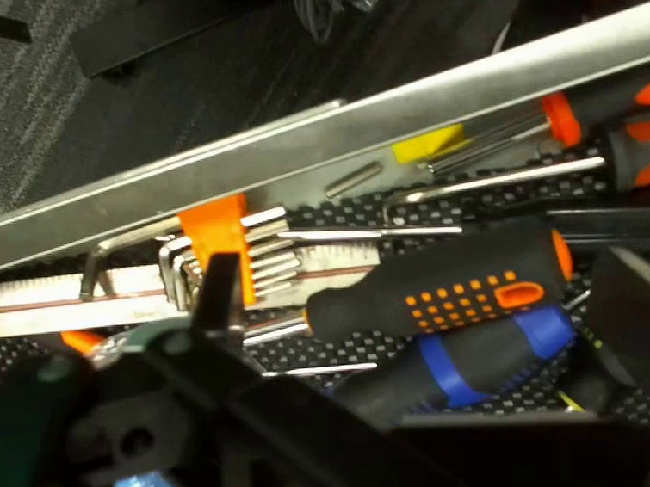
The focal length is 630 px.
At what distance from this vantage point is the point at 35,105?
103.2 centimetres

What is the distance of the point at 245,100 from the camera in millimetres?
967

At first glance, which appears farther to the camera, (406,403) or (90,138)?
(90,138)

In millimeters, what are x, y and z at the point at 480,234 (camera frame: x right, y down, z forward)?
(60, -3, 241)

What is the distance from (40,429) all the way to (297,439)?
0.037 m

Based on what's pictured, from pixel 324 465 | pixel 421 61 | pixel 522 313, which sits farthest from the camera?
pixel 421 61

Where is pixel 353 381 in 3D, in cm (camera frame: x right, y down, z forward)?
(1.2, 5.9, 26.8)

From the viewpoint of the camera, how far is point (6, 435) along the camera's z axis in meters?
0.086

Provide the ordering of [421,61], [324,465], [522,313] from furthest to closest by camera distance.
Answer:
1. [421,61]
2. [522,313]
3. [324,465]

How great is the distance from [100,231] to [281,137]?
3.37 inches

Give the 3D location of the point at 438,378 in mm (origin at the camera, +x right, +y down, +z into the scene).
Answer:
(45, 53, 247)

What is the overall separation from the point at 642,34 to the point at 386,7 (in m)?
0.732

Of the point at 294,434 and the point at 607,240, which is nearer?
the point at 294,434

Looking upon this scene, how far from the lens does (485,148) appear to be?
0.262m

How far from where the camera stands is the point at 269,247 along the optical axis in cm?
27.4

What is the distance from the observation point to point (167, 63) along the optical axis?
0.980 metres

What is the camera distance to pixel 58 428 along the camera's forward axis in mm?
89

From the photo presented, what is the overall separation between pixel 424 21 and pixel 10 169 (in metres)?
0.711

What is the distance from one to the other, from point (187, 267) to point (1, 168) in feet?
3.061

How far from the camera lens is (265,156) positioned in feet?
0.795

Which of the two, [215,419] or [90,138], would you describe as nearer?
[215,419]

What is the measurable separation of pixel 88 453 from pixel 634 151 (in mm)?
217

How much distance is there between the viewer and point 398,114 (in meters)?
0.233
